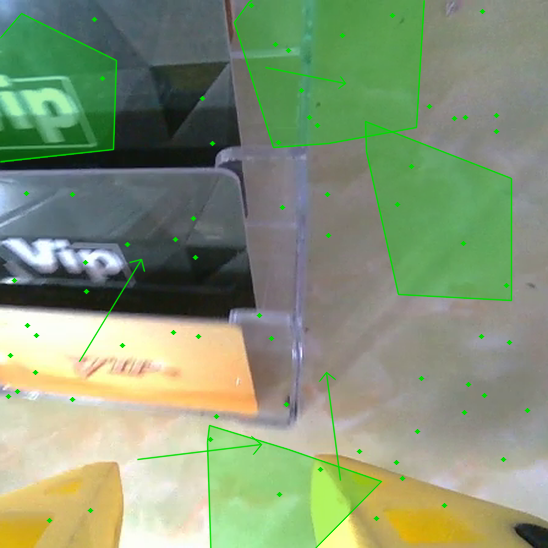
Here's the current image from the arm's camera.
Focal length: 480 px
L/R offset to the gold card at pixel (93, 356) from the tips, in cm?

3.1cm to the left

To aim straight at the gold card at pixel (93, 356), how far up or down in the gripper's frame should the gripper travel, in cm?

0.6cm up

